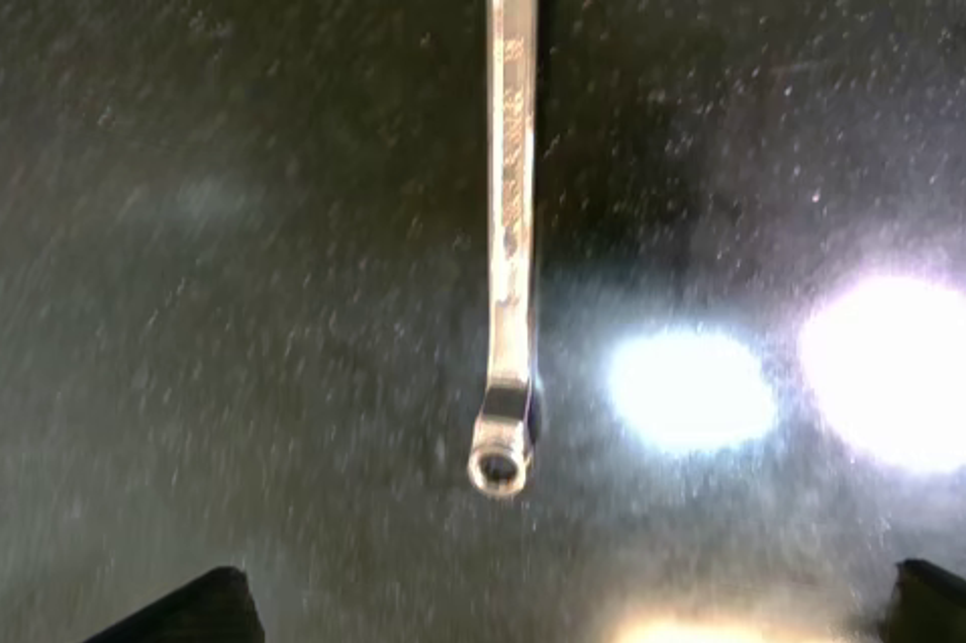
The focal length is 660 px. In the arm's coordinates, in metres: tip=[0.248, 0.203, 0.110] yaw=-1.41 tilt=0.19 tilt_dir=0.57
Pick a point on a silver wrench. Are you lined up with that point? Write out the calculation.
Silver wrench: pixel (502, 427)
Spot straight below the gripper: (605, 388)
Error right in the image ≈ -0.028 m
Error up in the image ≈ -0.009 m
Image right, in the arm's axes = (cos(yaw), sin(yaw)) = (cos(-1.41), sin(-1.41)) = (0.160, -0.987)
Image up, in the arm's axes = (-sin(yaw), cos(yaw)) = (0.987, 0.160)
Move = error right · image right + error up · image up = -0.028 · (0.160, -0.987) + (-0.009) · (0.987, 0.160) = (-0.013, 0.026) m
Goal = tip + move = (0.248, 0.203) + (-0.013, 0.026) = (0.235, 0.229) m
Length of the move = √((-0.013)² + 0.026²) = 0.029 m
Lined up (within 0.02 m)? 0.029 ≥ 0.02, so no
